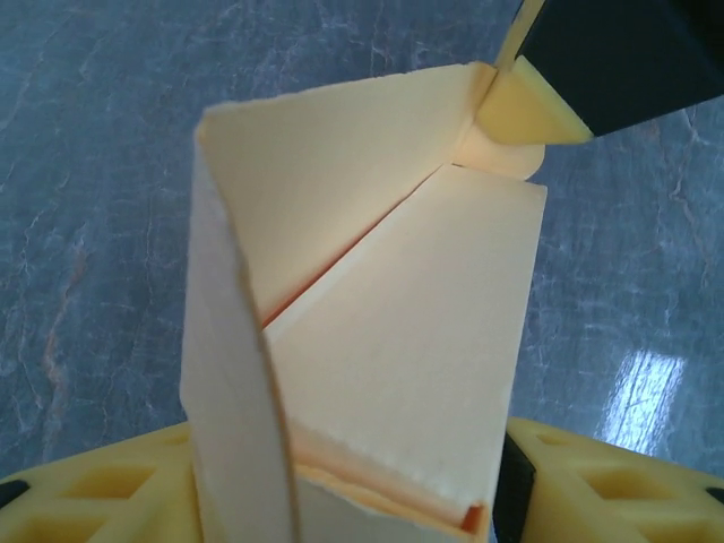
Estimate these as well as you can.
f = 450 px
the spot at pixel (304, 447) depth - 66 mm.
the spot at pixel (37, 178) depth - 299 mm.
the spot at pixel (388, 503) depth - 61 mm.
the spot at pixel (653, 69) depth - 119 mm.
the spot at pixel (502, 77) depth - 138 mm.
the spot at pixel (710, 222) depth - 265 mm.
